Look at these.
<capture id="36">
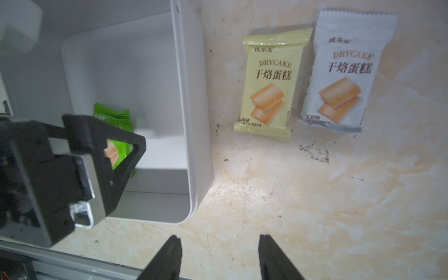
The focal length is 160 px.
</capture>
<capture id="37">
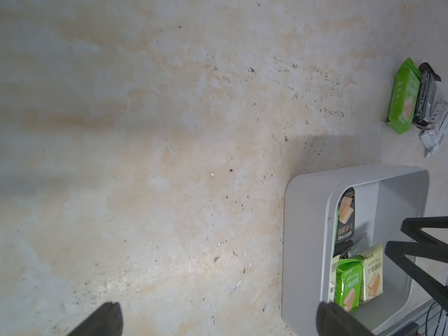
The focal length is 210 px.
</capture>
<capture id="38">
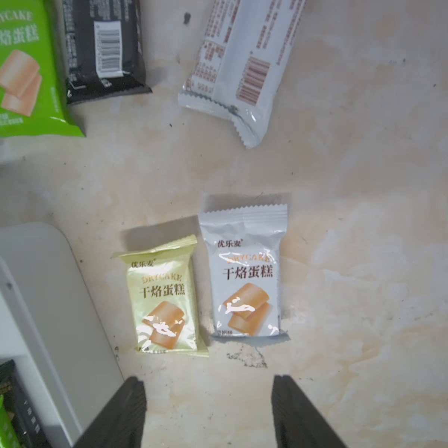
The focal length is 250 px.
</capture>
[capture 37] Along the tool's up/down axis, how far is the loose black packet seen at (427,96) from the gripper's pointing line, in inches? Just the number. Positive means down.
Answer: -2.1
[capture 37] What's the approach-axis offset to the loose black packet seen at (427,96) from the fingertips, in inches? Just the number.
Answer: 10.4
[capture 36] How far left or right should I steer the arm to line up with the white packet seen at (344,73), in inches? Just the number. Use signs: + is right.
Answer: +3.8
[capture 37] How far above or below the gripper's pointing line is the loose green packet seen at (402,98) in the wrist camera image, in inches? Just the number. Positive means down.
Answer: -2.1
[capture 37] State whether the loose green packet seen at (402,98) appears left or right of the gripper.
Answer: right
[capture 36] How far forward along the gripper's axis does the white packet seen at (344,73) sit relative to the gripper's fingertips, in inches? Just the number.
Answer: 2.9
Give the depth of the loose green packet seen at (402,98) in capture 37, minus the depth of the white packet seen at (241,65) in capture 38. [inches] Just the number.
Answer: 5.7
